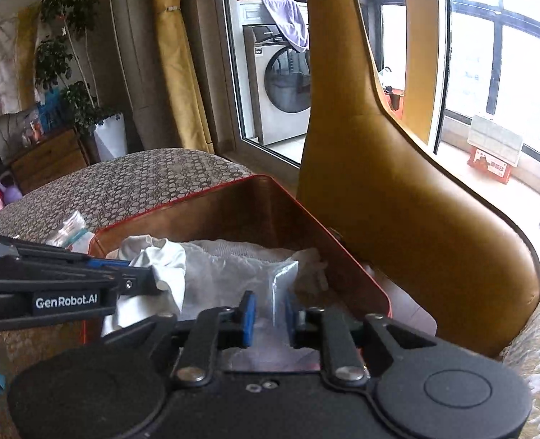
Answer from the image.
Q: Is a red-rimmed brown box visible?
A: yep
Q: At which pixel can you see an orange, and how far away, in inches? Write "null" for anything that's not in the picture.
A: null
